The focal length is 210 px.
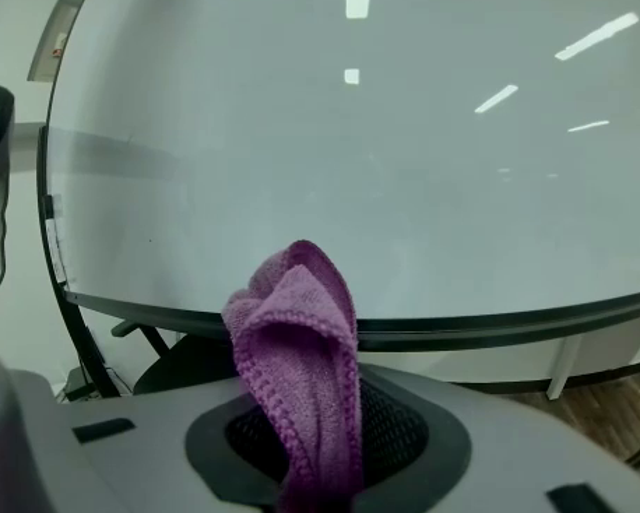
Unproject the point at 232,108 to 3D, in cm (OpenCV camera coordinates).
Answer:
(-14.0, -23.2, 28.4)

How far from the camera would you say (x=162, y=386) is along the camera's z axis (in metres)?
0.533

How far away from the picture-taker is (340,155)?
276mm

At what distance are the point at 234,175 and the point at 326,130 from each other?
0.153 metres

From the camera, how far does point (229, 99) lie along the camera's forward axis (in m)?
0.280

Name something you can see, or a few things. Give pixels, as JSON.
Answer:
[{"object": "cloth", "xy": [306, 359]}]

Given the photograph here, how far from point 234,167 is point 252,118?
0.261ft

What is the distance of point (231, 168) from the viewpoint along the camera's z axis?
305 millimetres

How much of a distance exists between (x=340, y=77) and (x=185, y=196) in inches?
12.25

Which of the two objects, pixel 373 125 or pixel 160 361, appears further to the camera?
pixel 160 361

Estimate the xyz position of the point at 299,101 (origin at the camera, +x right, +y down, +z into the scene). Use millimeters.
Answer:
(-33, -226, 270)

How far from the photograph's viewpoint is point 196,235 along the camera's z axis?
1.121ft

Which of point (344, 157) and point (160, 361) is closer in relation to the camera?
point (344, 157)

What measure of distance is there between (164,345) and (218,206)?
0.774 meters

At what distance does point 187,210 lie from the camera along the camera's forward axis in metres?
0.335

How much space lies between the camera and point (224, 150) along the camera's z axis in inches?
11.83

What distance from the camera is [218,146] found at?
30.0cm
